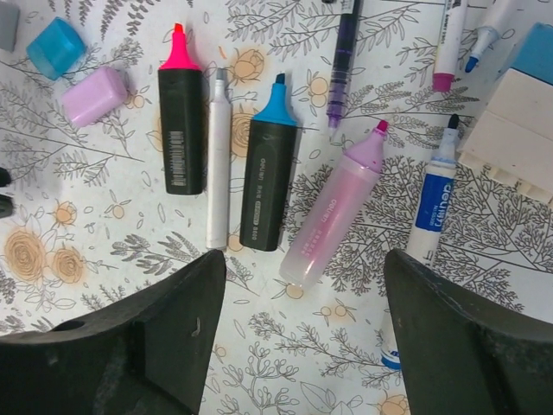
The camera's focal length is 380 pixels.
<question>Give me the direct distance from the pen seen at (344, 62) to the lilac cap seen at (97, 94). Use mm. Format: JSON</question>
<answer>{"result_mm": 151}</answer>
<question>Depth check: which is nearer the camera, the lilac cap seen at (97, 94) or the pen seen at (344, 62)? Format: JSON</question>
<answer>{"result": "pen"}</answer>
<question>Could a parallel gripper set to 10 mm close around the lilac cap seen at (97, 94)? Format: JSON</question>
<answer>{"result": false}</answer>
